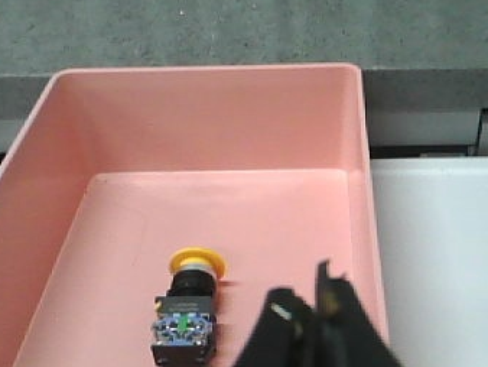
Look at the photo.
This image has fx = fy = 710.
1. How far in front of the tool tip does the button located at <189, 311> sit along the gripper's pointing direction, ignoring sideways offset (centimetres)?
28.4 cm
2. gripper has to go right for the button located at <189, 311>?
no
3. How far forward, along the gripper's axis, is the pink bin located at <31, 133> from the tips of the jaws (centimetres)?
37.0 cm
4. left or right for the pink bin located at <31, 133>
left
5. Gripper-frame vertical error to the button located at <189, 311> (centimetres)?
down by 18.4 cm
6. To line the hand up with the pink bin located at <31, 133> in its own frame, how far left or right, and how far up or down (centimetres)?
left by 19.2 cm, down by 9.6 cm
